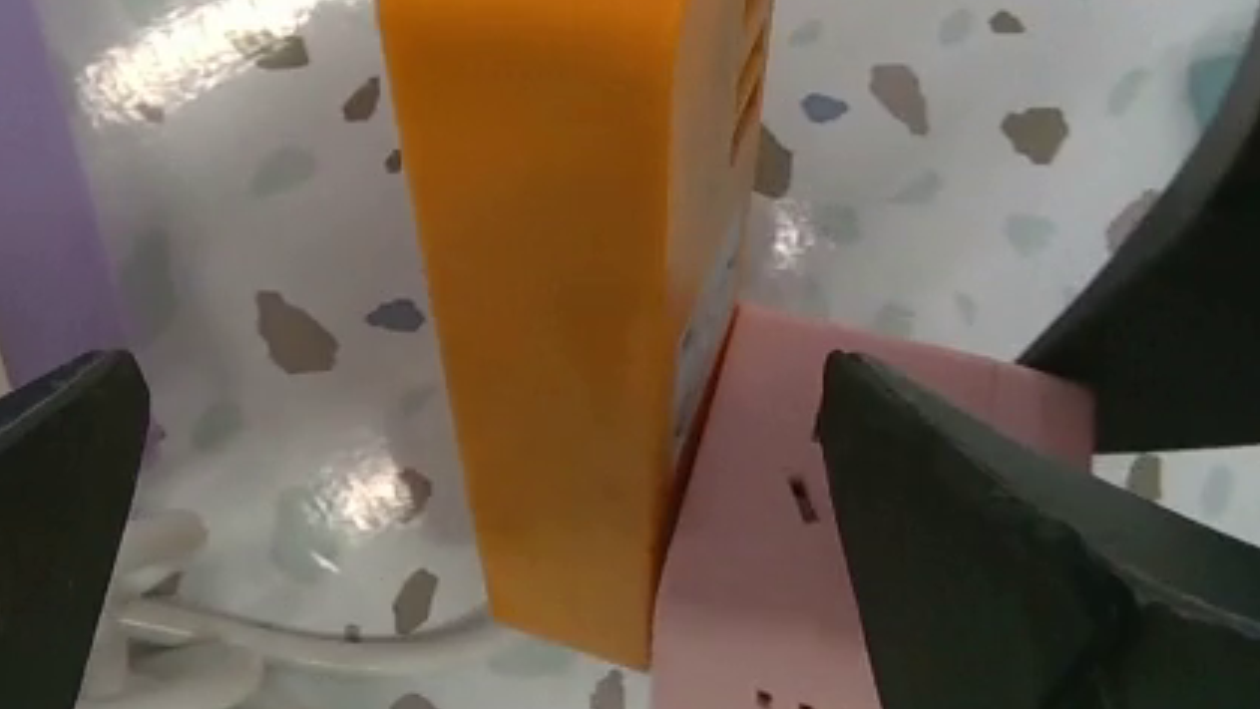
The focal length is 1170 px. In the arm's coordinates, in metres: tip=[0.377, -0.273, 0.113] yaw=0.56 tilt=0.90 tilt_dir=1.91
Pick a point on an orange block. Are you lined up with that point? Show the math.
Orange block: at (555, 300)
Where the gripper would land if it went straight down: (478, 375)
Gap right in the image ≈ 0.005 m
Gap up in the image ≈ 0.011 m
Image right, in the arm's axes = (cos(yaw), sin(yaw)) = (cos(0.56), sin(0.56)) = (0.847, 0.531)
Image up, in the arm's axes = (-sin(yaw), cos(yaw)) = (-0.531, 0.847)
Move = gap right × image right + gap up × image up = 0.005 × (0.847, 0.531) + 0.011 × (-0.531, 0.847) = (-0.002, 0.012) m
New position = tip + move = (0.377, -0.273) + (-0.002, 0.012) = (0.375, -0.261) m
Distance to move = √((-0.002)² + 0.012²) = 0.012 m
Lined up (within 0.02 m)? 0.012 < 0.02, so yes
